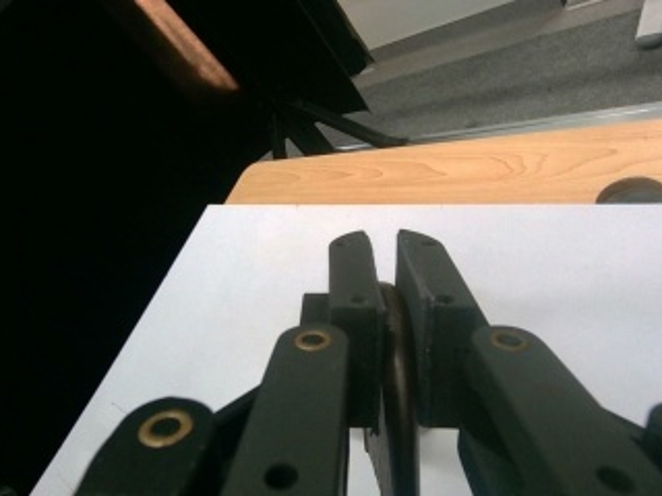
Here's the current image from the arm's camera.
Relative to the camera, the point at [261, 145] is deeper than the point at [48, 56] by 49.7 centimetres.
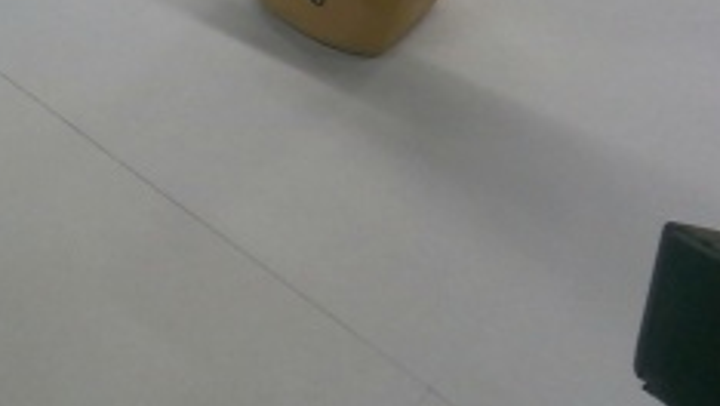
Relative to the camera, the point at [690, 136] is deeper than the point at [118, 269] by 4.6 centimetres.
